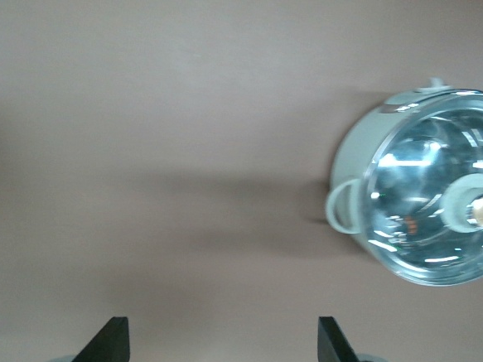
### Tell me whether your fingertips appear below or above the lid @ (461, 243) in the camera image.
below

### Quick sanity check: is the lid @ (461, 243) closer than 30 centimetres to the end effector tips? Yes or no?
no

